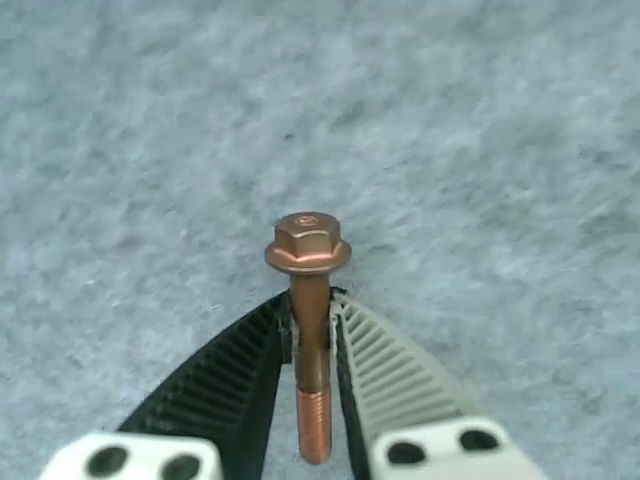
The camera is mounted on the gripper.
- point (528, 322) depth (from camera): 0.137m.
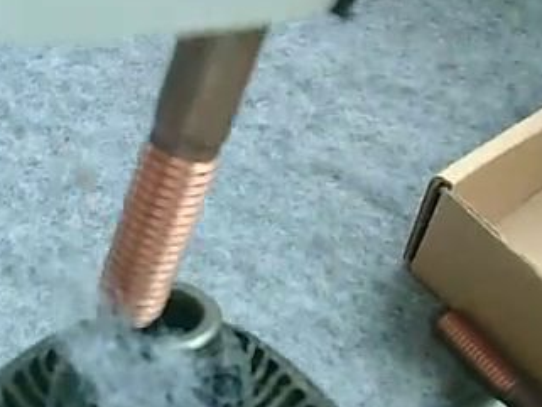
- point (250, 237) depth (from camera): 0.243m.
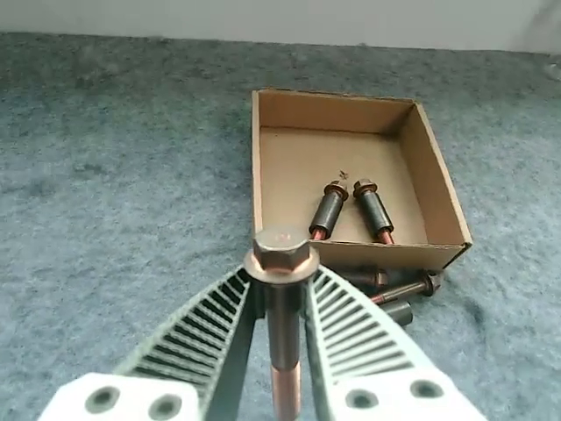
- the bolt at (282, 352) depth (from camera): 0.120m.
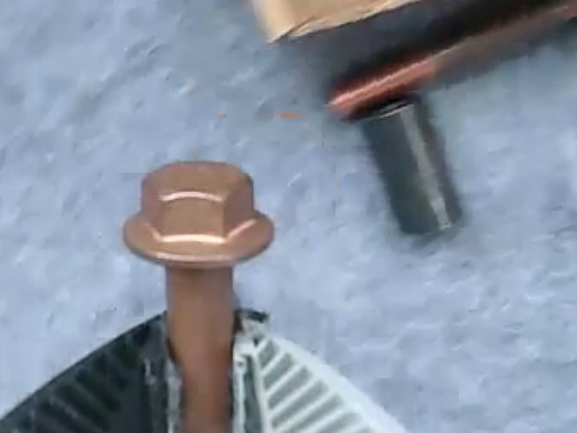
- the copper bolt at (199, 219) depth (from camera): 0.100m.
